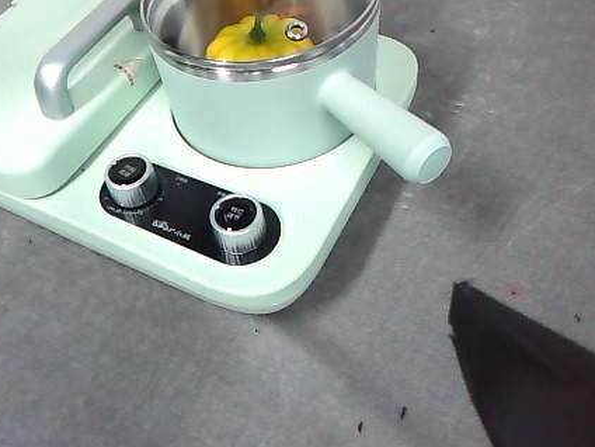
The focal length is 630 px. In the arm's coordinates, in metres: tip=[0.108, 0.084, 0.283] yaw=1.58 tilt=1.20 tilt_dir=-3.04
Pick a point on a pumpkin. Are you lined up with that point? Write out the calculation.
Pumpkin: at (250, 38)
Spot straight below the gripper: below the image
Error right in the image ≈ -0.006 m
Error up in the image ≈ 0.303 m
Image right, in the arm's axes = (cos(yaw), sin(yaw)) = (cos(1.58), sin(1.58)) = (-0.009, 1.000)
Image up, in the arm's axes = (-sin(yaw), cos(yaw)) = (-1.000, -0.009)
Move = error right × image right + error up × image up = -0.006 × (-0.009, 1.000) + 0.303 × (-1.000, -0.009) = (-0.303, -0.009) m
Goal = tip + move = (0.108, 0.084) + (-0.303, -0.009) = (-0.195, 0.075) m
Length of the move = √((-0.303)² + (-0.009)²) = 0.303 m
Lined up (within 0.02 m)? 0.303 ≥ 0.02, so no
